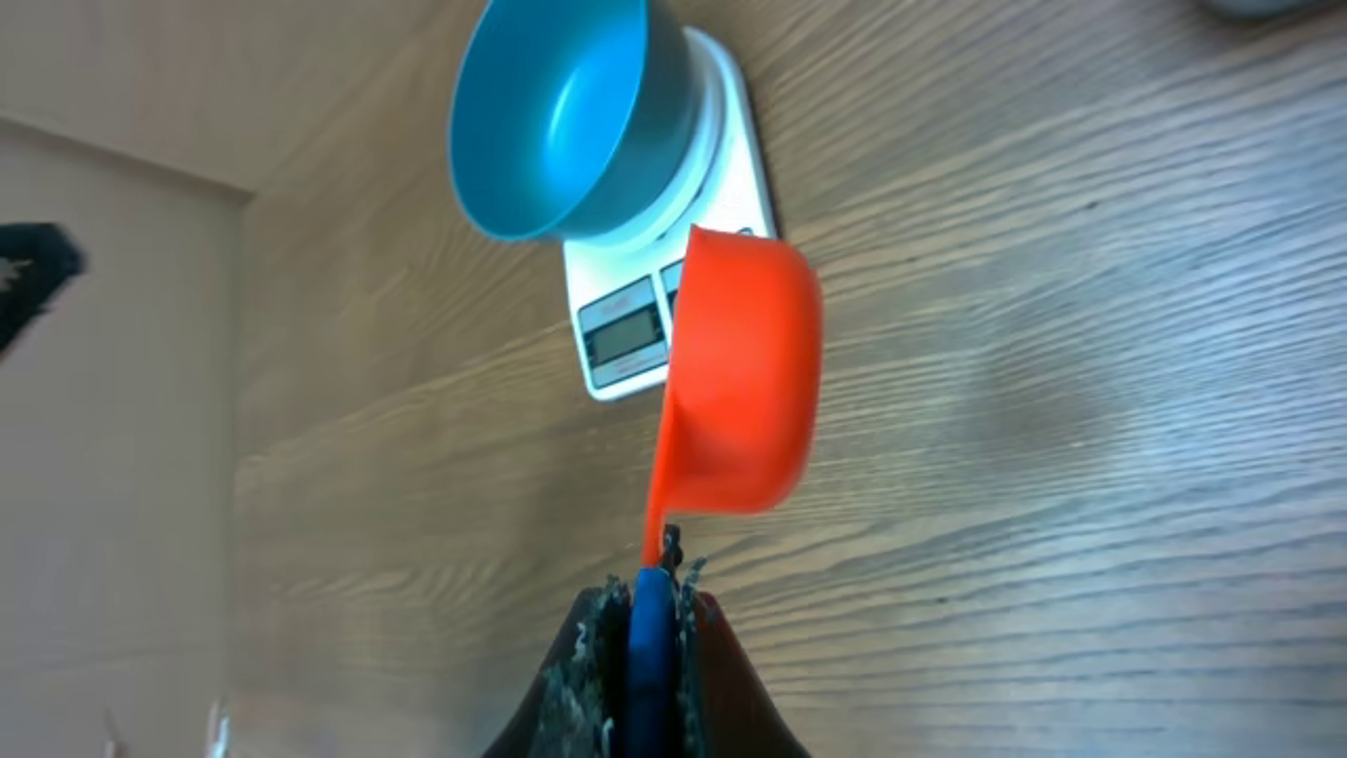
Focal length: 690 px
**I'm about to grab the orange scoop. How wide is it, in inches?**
1.1 inches

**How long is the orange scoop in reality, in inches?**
2.1 inches

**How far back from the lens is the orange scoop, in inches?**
4.7 inches

